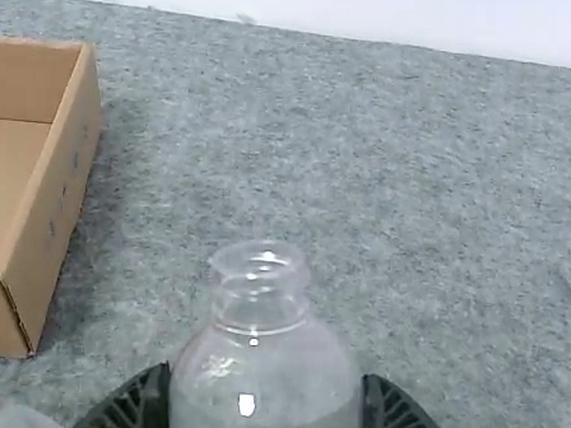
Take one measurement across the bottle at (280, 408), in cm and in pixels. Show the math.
Physical size ≈ 4.2 cm
Edge pixels: (171, 411), (360, 406)
Size in the image = √((360 − 171)² + (411 − 406)²) = 189 px
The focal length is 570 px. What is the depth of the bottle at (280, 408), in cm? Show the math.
Depth = focal length × physical size / size in the image = 570 × 4.2 / 189 = 12.7 cm
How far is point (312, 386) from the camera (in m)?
0.128
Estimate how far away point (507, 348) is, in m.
0.268
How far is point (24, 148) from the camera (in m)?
0.319
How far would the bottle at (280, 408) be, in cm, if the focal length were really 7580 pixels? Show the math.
Depth = focal length × physical size / size in the image = 7580 × 4.2 / 189 = 168.4 cm
